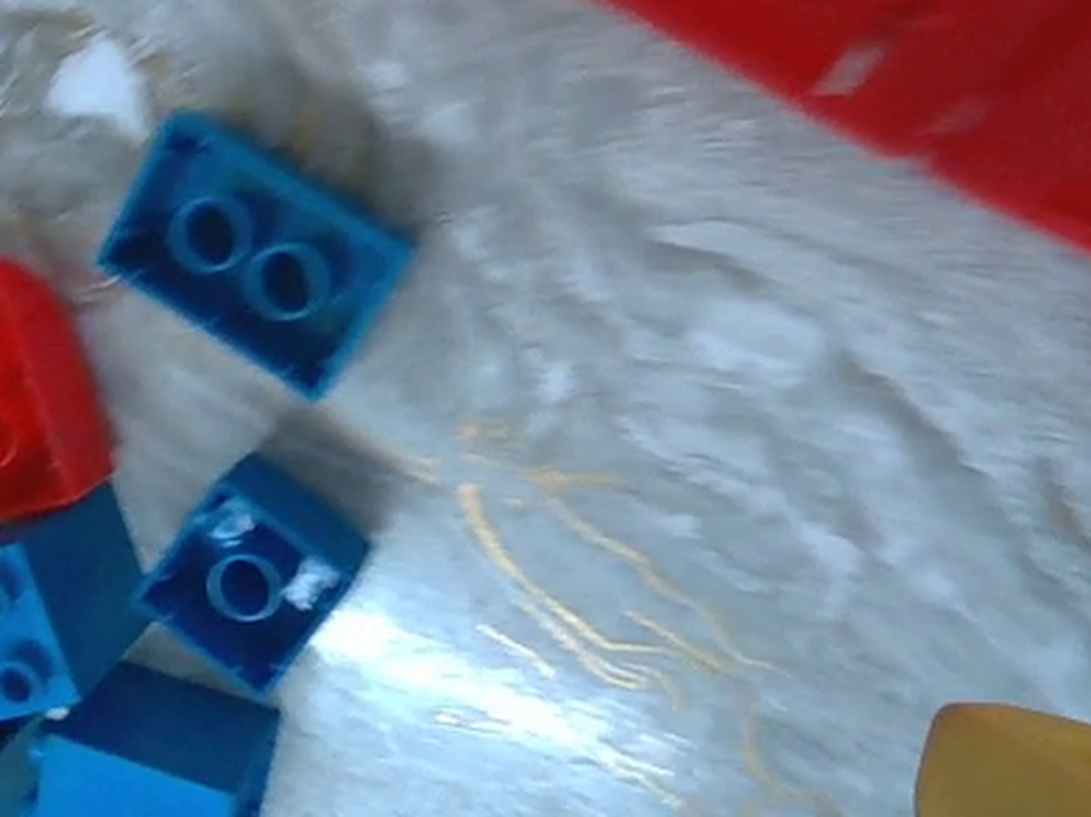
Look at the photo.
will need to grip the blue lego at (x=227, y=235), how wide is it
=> 1.3 inches
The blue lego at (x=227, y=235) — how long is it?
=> 1.9 inches
